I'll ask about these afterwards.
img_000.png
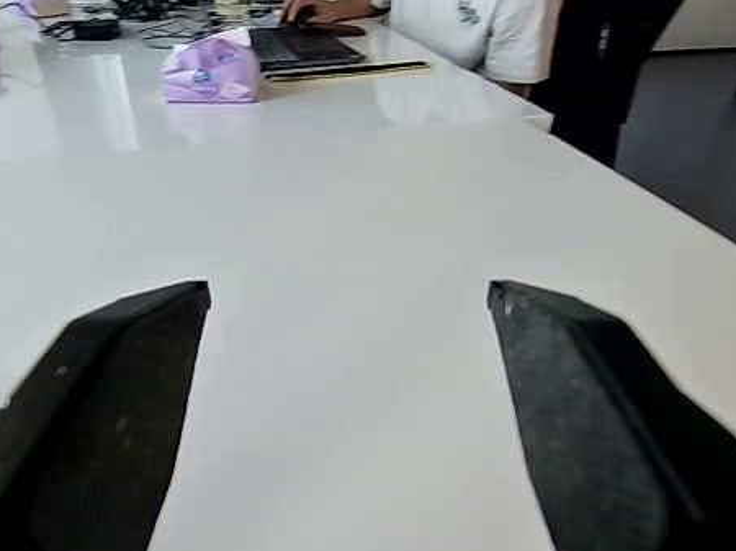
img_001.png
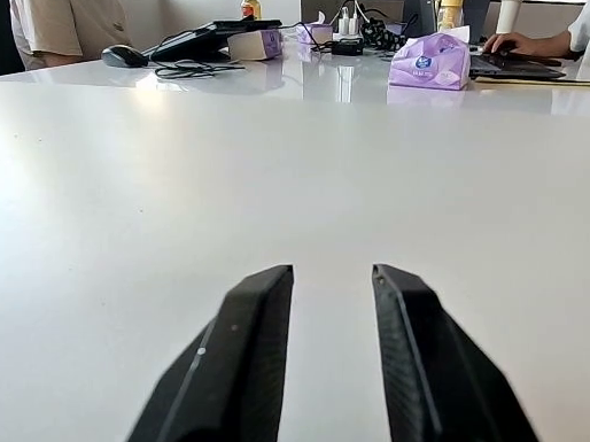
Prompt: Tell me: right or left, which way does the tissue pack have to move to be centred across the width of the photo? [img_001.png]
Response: left

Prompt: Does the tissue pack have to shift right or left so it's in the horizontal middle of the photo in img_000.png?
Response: right

